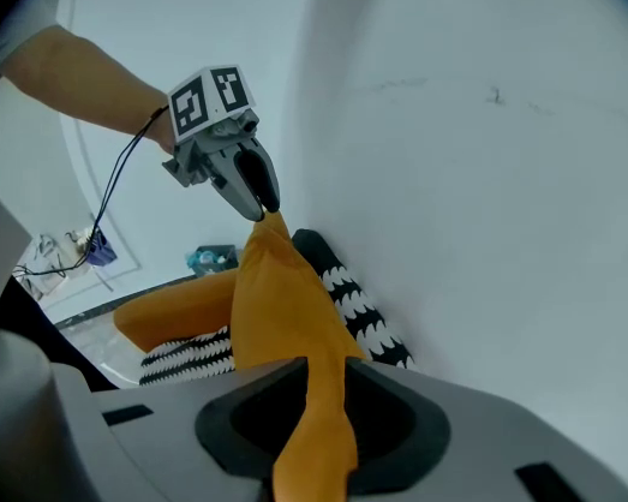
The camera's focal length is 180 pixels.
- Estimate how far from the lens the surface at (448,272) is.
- 6.0 inches
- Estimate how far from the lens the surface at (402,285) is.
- 8.8 inches
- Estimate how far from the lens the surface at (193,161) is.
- 7.9 inches
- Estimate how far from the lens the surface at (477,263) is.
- 4.8 inches
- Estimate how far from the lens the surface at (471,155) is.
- 4.2 inches
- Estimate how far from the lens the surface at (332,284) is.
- 13.3 inches
